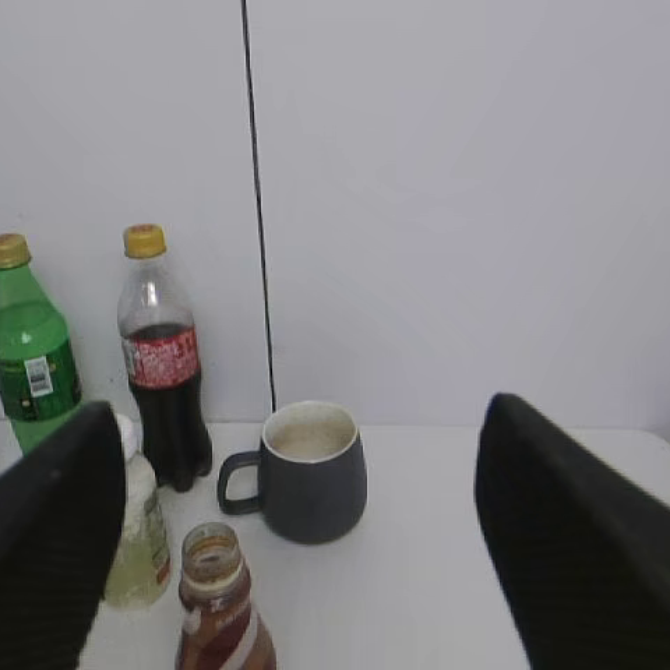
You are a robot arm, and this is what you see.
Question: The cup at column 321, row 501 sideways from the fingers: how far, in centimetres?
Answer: Right: 1.8cm

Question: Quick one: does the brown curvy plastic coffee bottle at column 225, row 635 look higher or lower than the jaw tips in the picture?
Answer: Lower

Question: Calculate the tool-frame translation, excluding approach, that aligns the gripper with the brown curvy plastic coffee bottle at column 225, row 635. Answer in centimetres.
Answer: Left: 3.7cm, down: 22.0cm

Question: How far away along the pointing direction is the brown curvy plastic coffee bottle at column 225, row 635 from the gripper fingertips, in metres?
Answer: 0.149m

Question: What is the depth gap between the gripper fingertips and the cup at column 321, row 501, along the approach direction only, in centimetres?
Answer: 30.8cm

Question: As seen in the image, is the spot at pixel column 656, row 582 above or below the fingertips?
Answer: Below

